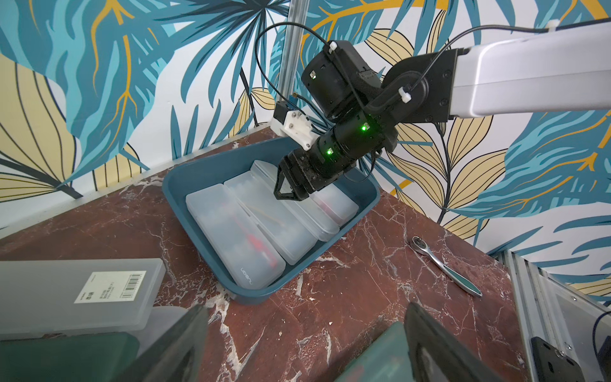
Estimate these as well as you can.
Operator: Want the blue bin at (207, 171) closer to the image centre? Push it from which side, right or left?
Robot: Left
Operator: Splitting the image down the middle, would the left piece hold more or less of the blue bin at (207, 171) than the right piece?
Robot: More
